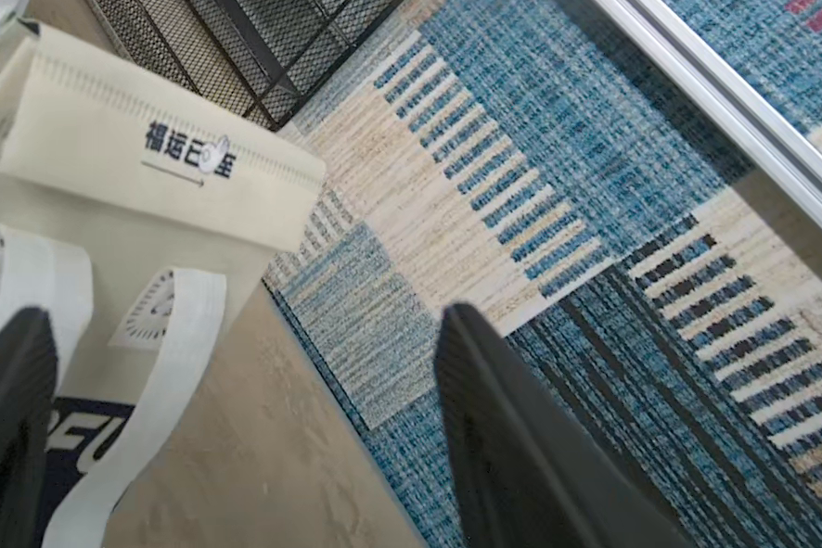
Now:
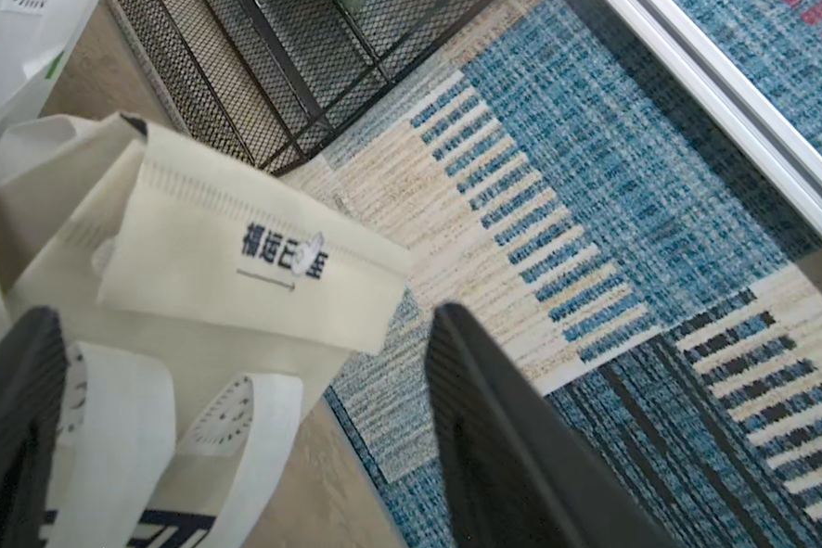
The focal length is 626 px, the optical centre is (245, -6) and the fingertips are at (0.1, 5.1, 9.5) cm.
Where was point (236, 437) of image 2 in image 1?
[166, 329]
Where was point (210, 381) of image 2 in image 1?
[138, 277]
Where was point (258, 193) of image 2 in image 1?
[157, 94]
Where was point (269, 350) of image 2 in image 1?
[192, 249]
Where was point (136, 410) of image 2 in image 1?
[53, 285]
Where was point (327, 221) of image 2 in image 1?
[233, 126]
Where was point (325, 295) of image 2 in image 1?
[236, 194]
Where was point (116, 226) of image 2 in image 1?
[15, 112]
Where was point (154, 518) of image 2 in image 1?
[93, 408]
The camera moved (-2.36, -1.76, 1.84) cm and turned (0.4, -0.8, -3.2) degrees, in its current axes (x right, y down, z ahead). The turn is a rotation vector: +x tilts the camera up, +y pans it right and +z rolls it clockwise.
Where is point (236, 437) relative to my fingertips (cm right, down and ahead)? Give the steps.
Match in image 1: (166, 329)
Lens distortion: small
With the camera's turn undone = (166, 329) rotated by (-0.4, 0.8, 3.2) degrees = (156, 329)
Shift in y = 329 − 437 = -108 px
Pixels from centre = 329 − (-6) = 335 px
Depth = (focal length × move down − pixels from centre × move ahead) / shift = (626 × (-1.76) − 335 × 1.84) / (-108) = (-1101.76 − 616.4) / (-108) = -1718.16 / (-108) = 15.9 cm
Right of the camera ≈ -0.2 cm
Down from the camera ≈ 10.5 cm
From the fingertips = (right, down, depth) − fingertips = (-0.2, 10.5, 15.9) − (0.1, 5.1, 9.5) = (-0.3, 5.4, 6.4) cm
Between the fingers? no
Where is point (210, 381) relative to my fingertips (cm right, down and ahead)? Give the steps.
Match in image 1: (138, 277)
Lens distortion: small
With the camera's turn undone = (138, 277) rotated by (-0.4, 0.8, 3.2) degrees = (131, 275)
Shift in y = 275 − 381 = -106 px
Pixels from centre = 275 − (-6) = 281 px
Depth = (focal length × move down − pixels from centre × move ahead) / shift = (626 × (-1.76) − 281 × 1.84) / (-106) = (-1101.76 − 517.04) / (-106) = -1618.8 / (-106) = 15.3 cm
Right of the camera ≈ -0.9 cm
Down from the camera ≈ 8.8 cm
From the fingertips = (right, down, depth) − fingertips = (-0.9, 8.8, 15.3) − (0.1, 5.1, 9.5) = (-1.0, 3.7, 5.8) cm
Between the fingers? no
